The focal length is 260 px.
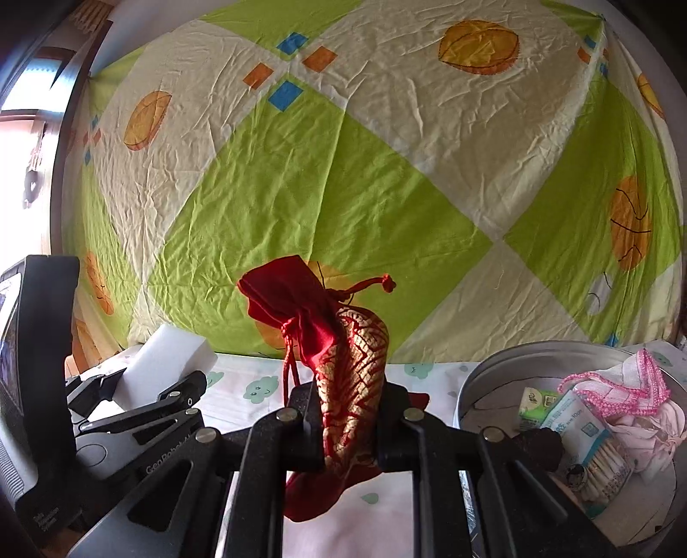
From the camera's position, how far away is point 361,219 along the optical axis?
0.966 ft

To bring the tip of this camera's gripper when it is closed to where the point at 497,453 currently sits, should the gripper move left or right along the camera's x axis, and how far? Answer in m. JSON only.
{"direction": "right", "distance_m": 0.042}

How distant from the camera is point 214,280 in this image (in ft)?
1.146

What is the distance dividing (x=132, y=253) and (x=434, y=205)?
511mm

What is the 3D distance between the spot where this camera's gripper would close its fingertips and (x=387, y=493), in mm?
128

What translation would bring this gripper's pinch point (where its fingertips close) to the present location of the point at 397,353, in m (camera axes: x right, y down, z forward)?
(0.073, 0.048, 0.242)

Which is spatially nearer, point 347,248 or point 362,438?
point 362,438

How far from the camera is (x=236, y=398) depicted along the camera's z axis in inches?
11.96

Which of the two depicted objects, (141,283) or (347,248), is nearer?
(347,248)

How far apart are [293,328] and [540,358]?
0.955ft

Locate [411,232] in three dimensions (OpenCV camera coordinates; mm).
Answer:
(75, -73, 294)

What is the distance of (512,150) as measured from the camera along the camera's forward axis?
0.246 m

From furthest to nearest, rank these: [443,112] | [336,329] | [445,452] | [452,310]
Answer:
1. [452,310]
2. [443,112]
3. [336,329]
4. [445,452]

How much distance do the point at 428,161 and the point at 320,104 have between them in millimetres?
152

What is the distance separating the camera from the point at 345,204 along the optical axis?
293 mm

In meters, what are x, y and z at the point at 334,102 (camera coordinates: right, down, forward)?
(-0.015, -0.238, 0.261)

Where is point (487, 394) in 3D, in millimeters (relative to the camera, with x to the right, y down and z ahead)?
(154, 108, 245)

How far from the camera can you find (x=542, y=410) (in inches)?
7.04

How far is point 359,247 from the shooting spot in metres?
0.306

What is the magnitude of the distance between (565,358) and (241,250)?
438mm

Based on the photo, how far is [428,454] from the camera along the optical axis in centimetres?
6.0

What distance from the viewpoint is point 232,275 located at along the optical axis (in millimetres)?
342

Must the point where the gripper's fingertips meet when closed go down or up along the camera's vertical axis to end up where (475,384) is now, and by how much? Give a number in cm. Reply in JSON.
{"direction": "down", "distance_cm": 5.0}

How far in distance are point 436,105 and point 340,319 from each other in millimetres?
297

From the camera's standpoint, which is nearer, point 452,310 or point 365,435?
point 365,435

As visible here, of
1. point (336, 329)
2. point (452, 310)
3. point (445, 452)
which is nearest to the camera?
point (445, 452)

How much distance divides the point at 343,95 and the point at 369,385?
32.6cm
